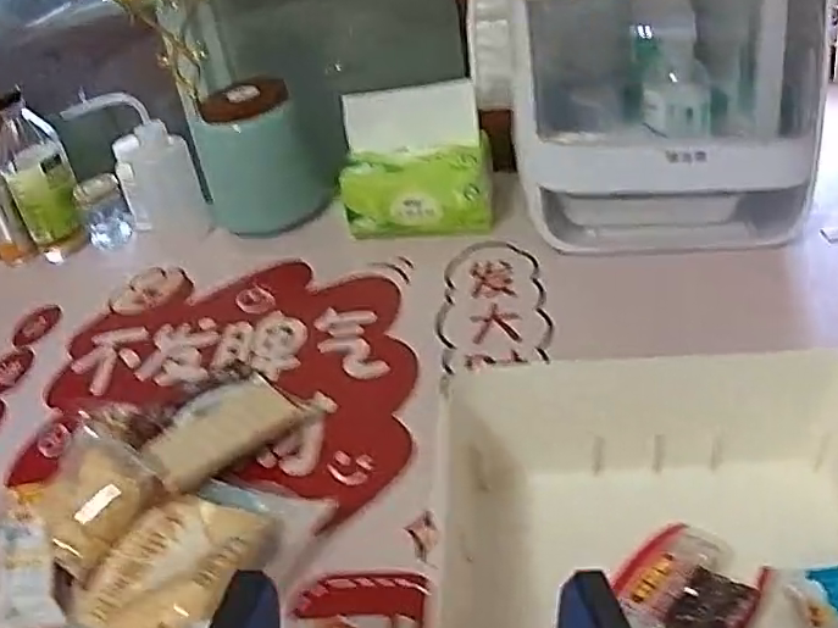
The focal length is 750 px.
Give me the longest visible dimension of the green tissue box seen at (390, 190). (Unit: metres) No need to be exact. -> Around 0.13 metres, longest side.
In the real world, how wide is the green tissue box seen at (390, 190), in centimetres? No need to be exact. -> Something like 8 centimetres.
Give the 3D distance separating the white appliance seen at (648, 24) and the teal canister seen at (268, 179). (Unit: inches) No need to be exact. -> Estimated: 15 inches.
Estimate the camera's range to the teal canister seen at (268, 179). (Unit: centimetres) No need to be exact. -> Maybe 68 centimetres.
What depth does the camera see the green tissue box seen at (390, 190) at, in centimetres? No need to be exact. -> It's roughly 65 centimetres from the lens.
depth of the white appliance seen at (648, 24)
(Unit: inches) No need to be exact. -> 19 inches, roughly.
